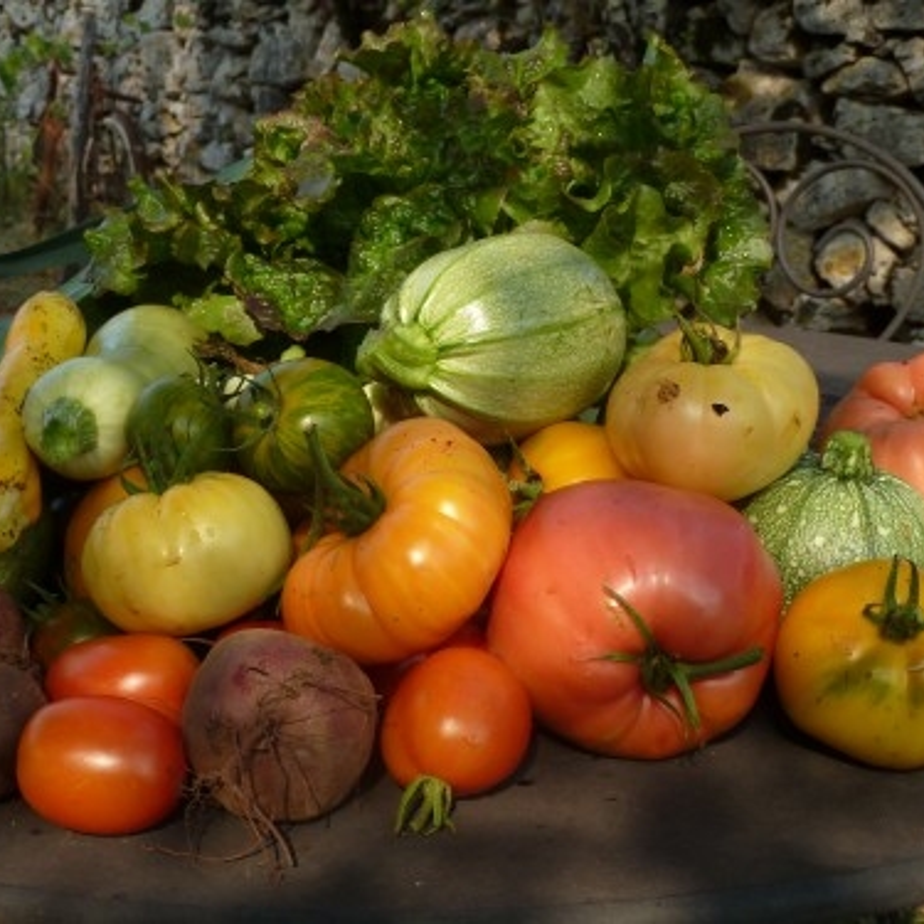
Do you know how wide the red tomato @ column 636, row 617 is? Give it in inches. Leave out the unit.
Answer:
4.0
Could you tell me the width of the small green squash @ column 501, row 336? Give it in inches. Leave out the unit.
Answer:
4.3
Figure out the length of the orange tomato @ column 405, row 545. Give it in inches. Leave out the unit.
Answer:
3.5
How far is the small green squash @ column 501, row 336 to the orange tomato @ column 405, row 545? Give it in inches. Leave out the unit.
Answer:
5.4
